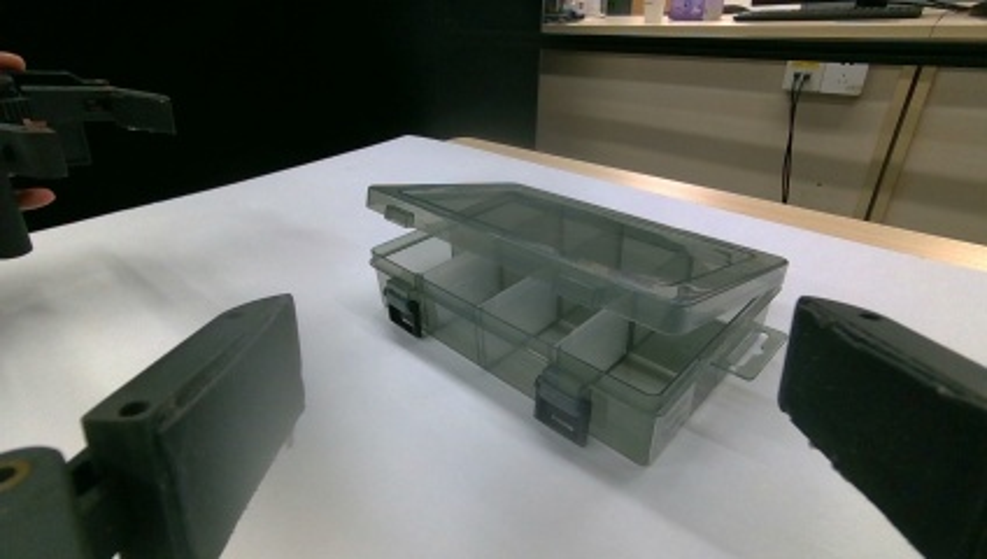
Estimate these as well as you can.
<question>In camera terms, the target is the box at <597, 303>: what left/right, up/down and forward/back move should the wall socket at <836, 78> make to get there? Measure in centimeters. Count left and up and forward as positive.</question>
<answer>[+79.4, -49.6, -102.1]</answer>
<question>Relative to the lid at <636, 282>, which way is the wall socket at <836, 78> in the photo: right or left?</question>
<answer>right</answer>
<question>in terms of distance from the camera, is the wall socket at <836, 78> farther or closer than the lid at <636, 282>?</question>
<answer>farther</answer>
